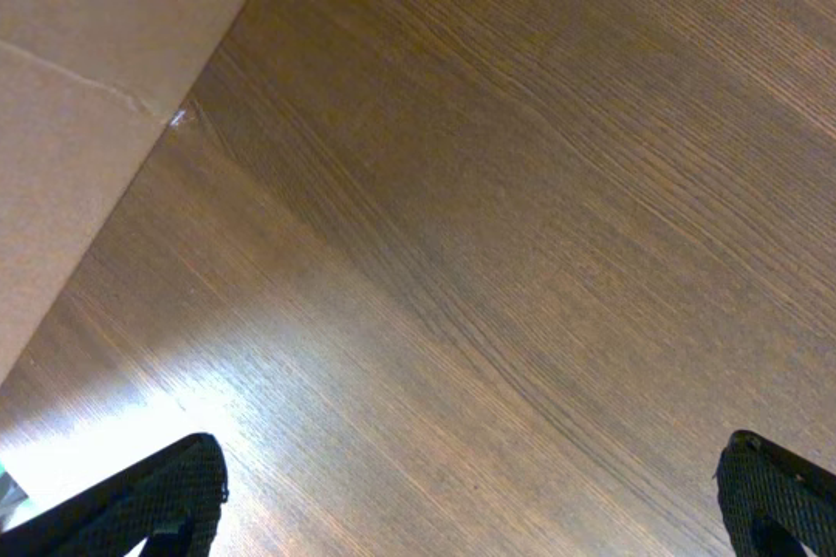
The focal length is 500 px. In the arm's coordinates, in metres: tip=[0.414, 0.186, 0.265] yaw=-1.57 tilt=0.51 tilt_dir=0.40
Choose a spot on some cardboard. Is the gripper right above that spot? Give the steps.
Cardboard: pixel (92, 62)
Where the gripper would land: (557, 330)
Gap right in the image ≈ -0.331 m
Gap up in the image ≈ 0.192 m
Image right, in the arm's axes = (cos(yaw), sin(yaw)) = (cos(-1.57), sin(-1.57)) = (0.001, -1.000)
Image up, in the arm's axes = (-sin(yaw), cos(yaw)) = (1.000, 0.001)
Move = gap right × image right + gap up × image up = -0.331 × (0.001, -1.000) + 0.192 × (1.000, 0.001) = (0.192, 0.331) m
New position = tip + move = (0.414, 0.186) + (0.192, 0.331) = (0.606, 0.517) m
Distance to move = √(0.192² + 0.331²) = 0.383 m
Lined up (within 0.02 m)? 0.383 ≥ 0.02, so no
